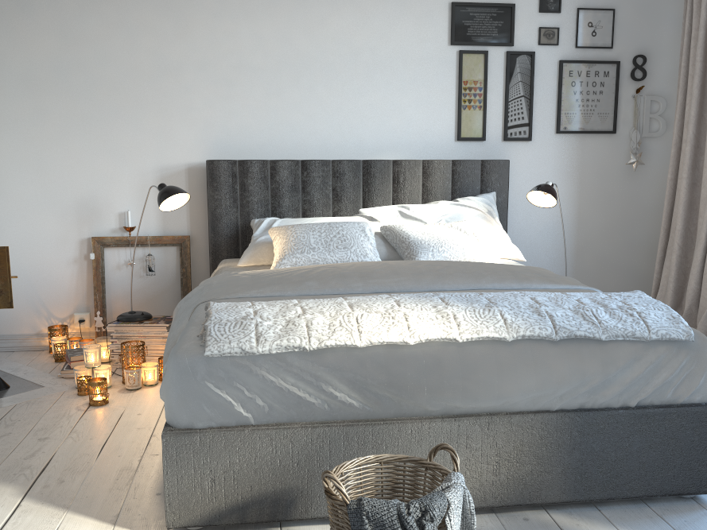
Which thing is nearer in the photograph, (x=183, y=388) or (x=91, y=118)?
(x=183, y=388)

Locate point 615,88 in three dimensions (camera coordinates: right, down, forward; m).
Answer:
(1.53, -1.03, 4.15)

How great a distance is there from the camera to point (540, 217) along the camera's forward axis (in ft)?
13.8

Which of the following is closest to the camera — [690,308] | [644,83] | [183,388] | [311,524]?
[183,388]

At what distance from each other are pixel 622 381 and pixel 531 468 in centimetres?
36

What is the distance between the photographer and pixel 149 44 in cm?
381

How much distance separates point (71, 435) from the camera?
268cm

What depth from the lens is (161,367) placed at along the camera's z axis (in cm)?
334

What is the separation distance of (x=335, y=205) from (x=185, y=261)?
2.94 ft

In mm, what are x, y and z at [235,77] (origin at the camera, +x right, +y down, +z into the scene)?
(-649, -1028, 3884)

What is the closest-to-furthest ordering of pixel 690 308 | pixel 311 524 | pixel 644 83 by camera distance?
pixel 311 524, pixel 690 308, pixel 644 83

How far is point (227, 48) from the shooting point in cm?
386

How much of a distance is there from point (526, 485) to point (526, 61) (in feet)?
9.07

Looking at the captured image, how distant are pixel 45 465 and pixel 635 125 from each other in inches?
141

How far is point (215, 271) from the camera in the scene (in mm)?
3473

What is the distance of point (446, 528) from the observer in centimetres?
155

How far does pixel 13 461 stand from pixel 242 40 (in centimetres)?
244

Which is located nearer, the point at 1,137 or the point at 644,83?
the point at 1,137

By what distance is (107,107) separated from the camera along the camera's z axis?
383cm

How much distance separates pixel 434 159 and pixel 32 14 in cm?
229

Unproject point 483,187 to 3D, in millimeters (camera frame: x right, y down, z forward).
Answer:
(735, -434, 3979)

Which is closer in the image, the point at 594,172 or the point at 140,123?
the point at 140,123

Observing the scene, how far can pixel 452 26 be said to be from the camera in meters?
3.97
